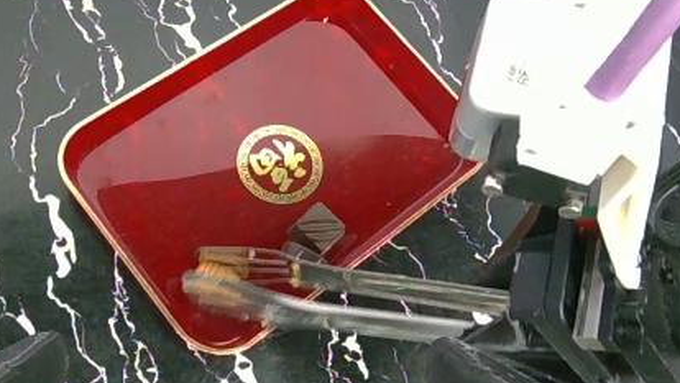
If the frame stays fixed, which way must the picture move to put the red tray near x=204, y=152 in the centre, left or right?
Right.
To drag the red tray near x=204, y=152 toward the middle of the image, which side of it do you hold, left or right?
Right.
